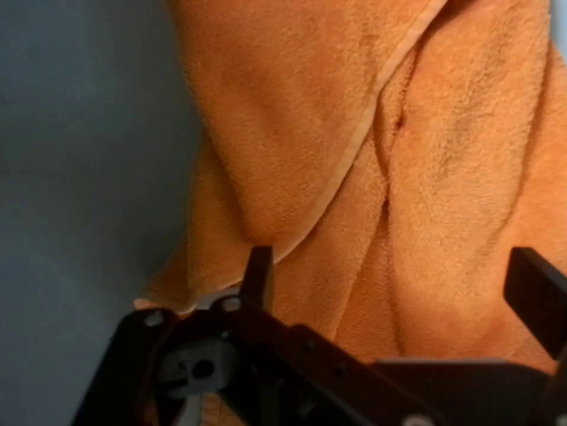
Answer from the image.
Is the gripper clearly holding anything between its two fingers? No, its fingers are apart and nothing is clearly gripped between them.
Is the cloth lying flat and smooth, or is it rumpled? Rumpled, with loose folds
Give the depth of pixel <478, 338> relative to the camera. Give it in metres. Roughly 0.195 m
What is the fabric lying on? It is lying on a plain bluish-grey surface.
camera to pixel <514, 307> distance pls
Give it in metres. Roughly 0.149 m
